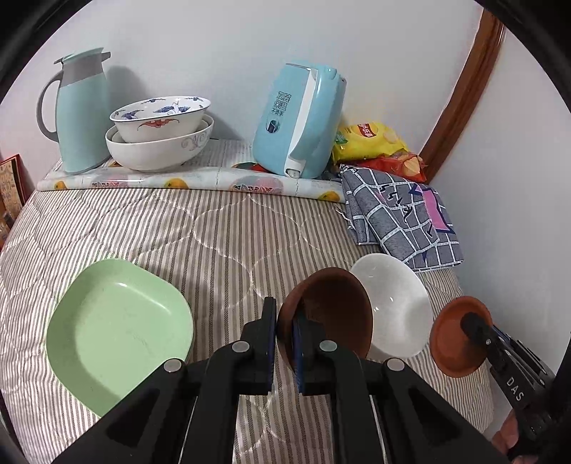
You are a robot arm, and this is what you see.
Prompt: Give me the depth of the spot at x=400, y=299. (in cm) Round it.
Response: about 24 cm

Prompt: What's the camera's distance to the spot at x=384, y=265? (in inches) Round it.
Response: about 9 in

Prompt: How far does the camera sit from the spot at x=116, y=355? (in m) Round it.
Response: about 0.14 m

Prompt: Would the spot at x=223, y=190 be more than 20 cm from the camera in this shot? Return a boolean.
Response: true

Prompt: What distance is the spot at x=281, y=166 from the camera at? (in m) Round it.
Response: about 0.35 m

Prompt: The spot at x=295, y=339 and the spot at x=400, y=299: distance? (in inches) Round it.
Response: about 8 in

